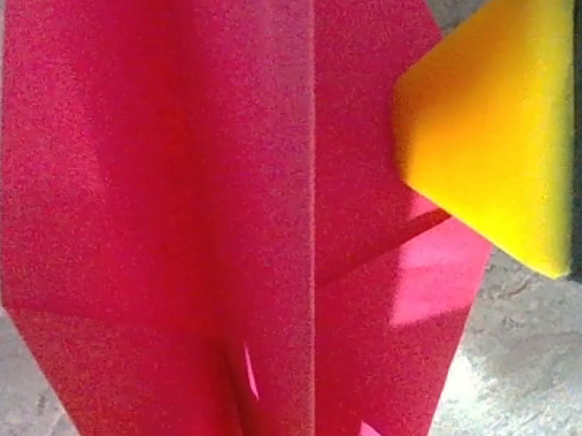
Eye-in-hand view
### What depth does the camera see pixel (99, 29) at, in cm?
9.7cm

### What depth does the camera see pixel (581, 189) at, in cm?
6.5cm

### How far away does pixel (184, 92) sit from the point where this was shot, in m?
0.101m

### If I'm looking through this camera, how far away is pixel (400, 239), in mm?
118mm

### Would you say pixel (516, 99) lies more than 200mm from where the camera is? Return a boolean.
false

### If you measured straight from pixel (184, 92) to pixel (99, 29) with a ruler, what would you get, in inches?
0.6in

